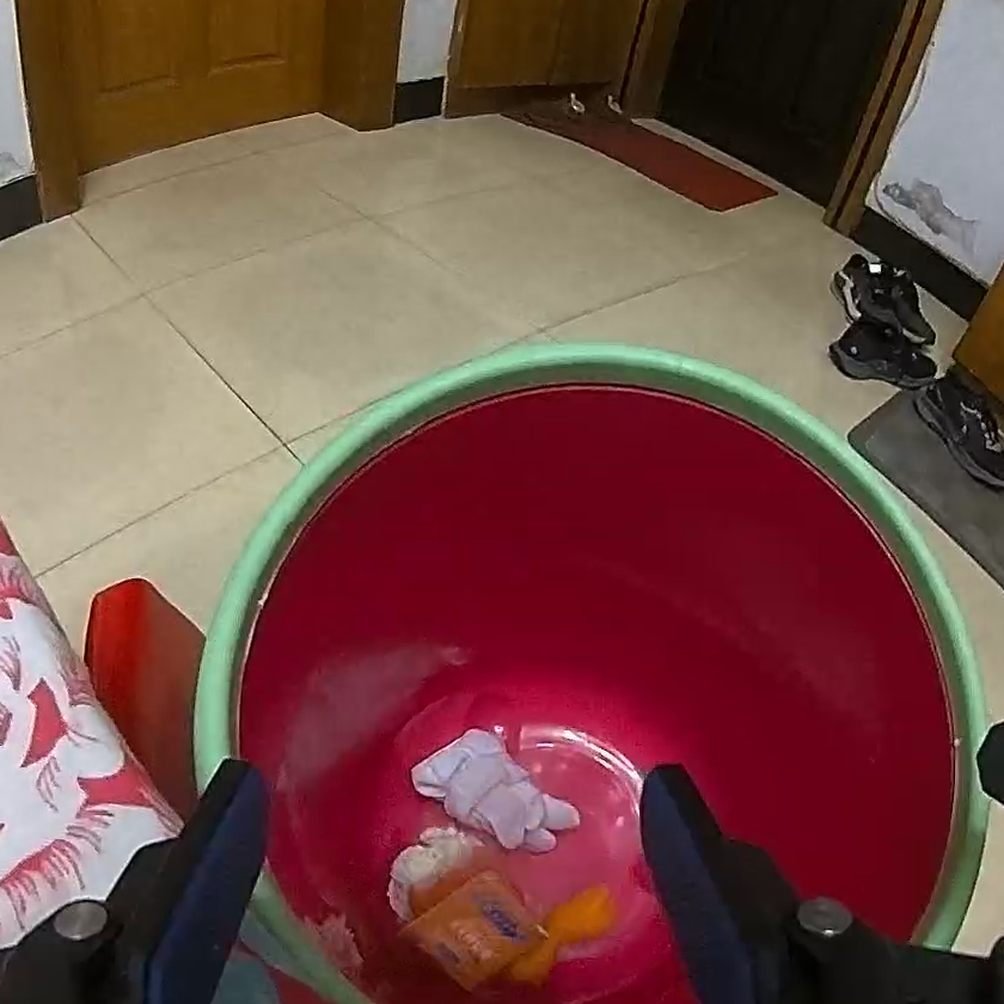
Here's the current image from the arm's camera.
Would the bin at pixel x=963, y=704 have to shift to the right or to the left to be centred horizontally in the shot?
left
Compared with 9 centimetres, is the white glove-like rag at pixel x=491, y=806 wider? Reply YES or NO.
NO
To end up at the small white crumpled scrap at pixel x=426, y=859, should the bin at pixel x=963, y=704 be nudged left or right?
left
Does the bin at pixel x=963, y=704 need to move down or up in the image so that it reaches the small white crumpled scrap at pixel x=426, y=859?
down
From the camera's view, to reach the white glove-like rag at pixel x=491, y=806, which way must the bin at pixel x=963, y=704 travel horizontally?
left
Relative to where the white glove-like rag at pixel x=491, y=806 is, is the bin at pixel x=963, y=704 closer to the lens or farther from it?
closer
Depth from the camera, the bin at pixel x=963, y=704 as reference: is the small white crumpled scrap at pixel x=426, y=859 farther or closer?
farther
